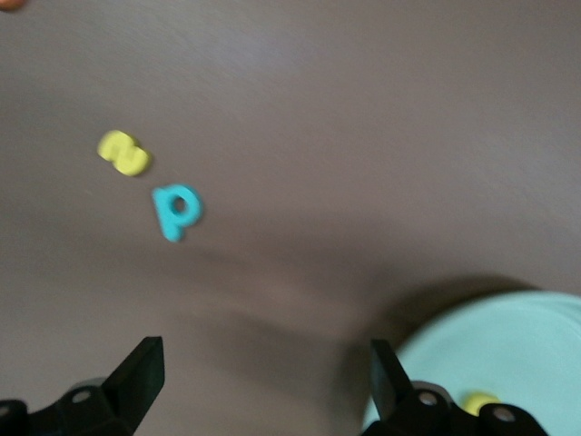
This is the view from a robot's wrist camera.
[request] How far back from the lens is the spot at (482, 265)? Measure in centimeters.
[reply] 22.9 centimeters.
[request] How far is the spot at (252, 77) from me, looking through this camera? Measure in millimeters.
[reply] 203 millimeters.
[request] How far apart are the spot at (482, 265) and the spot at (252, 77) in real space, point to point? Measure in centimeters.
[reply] 18.7 centimeters.
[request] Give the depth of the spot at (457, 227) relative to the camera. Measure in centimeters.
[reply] 22.3 centimeters.
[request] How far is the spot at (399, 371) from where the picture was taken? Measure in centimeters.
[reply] 12.0 centimeters.
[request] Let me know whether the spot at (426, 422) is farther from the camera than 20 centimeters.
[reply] Nope.
